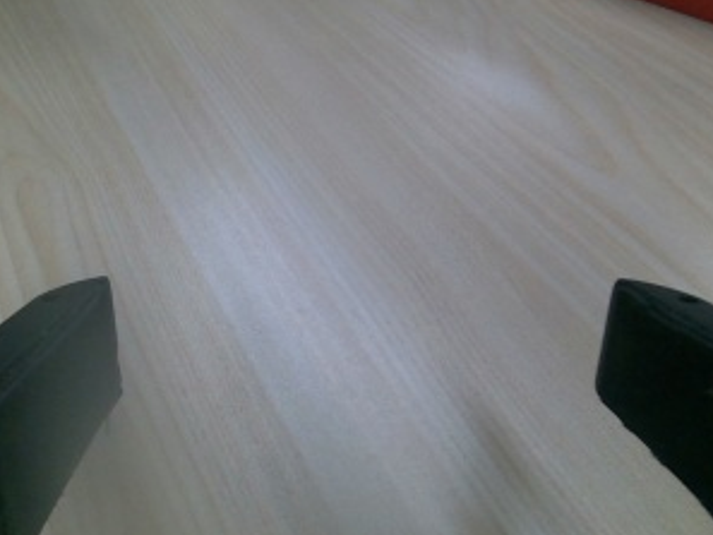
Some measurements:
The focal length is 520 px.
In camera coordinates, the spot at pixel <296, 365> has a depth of 13.3 cm.
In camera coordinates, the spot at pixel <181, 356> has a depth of 13.2 cm.
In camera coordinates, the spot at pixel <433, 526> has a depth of 11.7 cm.
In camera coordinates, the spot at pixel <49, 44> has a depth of 19.1 cm.
